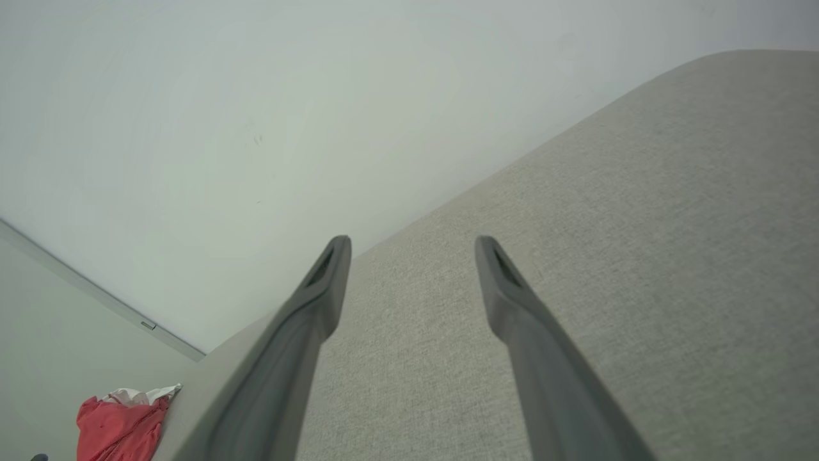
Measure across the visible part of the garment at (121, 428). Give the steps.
Real span ≈ 11.7 cm
Opposite edges: (79, 428), (160, 428)
Span in pixels = 160 - 79 = 81 px
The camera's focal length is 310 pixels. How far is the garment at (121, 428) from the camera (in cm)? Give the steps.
Distance from the camera = focal length * real span / span in pixels = 310 * 11.7 / 81 = 44.8 cm
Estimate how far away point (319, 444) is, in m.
0.264
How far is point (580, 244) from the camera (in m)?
0.251
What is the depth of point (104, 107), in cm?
58.7
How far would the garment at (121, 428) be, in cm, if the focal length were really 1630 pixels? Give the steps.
Distance from the camera = focal length * real span / span in pixels = 1630 * 11.7 / 81 = 235.4 cm
